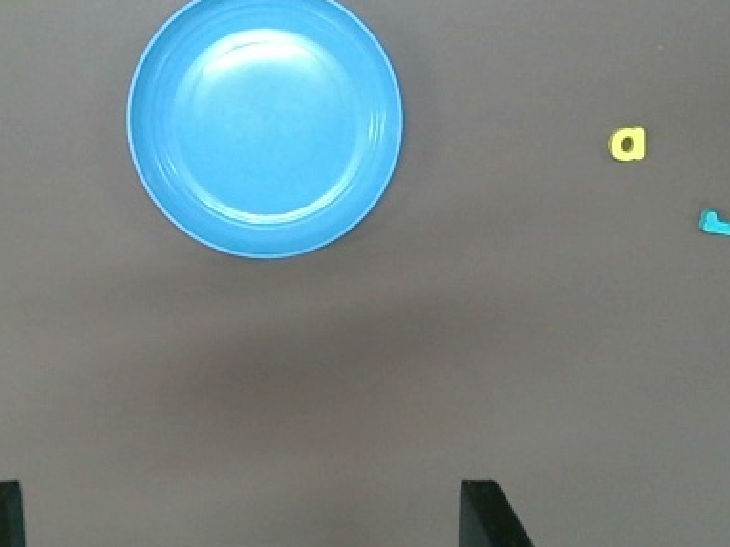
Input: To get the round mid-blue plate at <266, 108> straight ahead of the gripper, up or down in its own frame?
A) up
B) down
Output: A
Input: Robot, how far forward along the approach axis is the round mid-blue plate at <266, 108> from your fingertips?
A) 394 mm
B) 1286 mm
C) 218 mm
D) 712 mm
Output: A
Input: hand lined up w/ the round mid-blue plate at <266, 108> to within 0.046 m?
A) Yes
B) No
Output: B
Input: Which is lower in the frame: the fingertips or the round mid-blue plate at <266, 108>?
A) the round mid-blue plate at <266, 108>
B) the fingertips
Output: B
